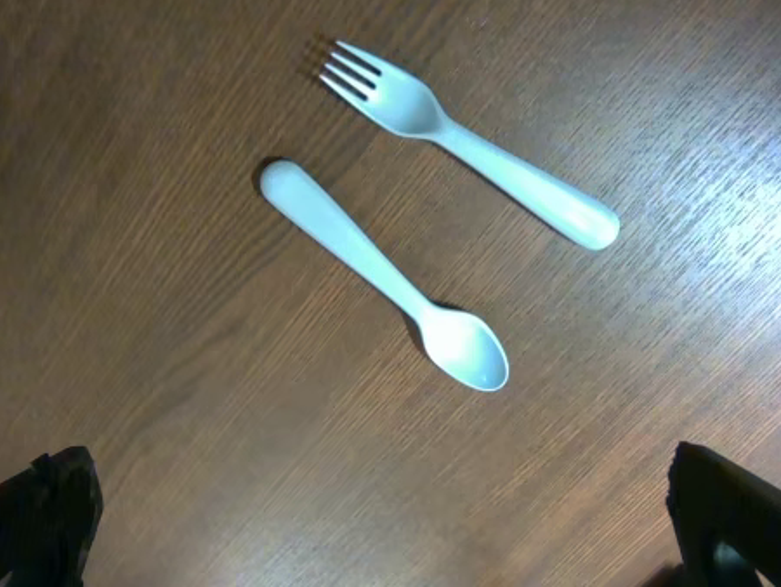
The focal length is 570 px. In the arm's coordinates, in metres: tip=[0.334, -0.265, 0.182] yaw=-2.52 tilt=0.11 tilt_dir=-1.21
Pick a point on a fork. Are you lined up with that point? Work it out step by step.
Fork: at (384, 91)
Going straight down, the gripper lands at: (361, 218)
Error right in the picture ≈ 0.010 m
Error up in the picture ≈ 0.059 m
Picture right, in the arm's axes = (cos(yaw), sin(yaw)) = (cos(-2.52), sin(-2.52)) = (-0.813, -0.582)
Picture up, in the arm's axes = (-sin(yaw), cos(yaw)) = (0.582, -0.813)
Move = error right * picture right + error up * picture up = 0.010 * (-0.813, -0.582) + 0.059 * (0.582, -0.813) = (0.026, -0.054) m
Target = tip + move = (0.334, -0.265) + (0.026, -0.054) = (0.360, -0.319) m
Length of the move = sqrt(0.026^2 + (-0.054)^2) = 0.060 m
Lined up (within 0.02 m)? 0.060 >= 0.02, so no
